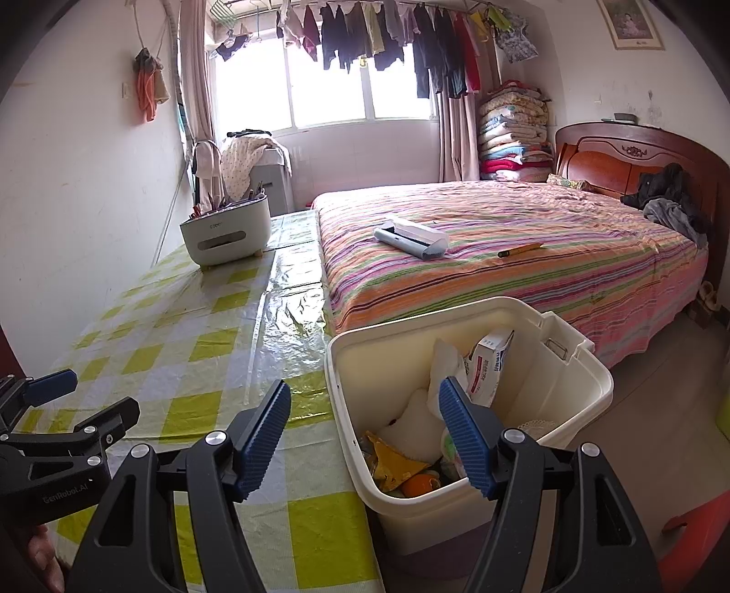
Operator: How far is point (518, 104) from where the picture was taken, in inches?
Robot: 68.1
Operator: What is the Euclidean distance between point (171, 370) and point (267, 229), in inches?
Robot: 15.5
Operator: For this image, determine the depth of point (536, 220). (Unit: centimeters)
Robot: 59.3
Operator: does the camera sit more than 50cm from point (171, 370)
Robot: no
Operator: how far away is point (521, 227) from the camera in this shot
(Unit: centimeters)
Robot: 54.3
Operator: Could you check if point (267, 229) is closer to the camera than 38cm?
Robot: no
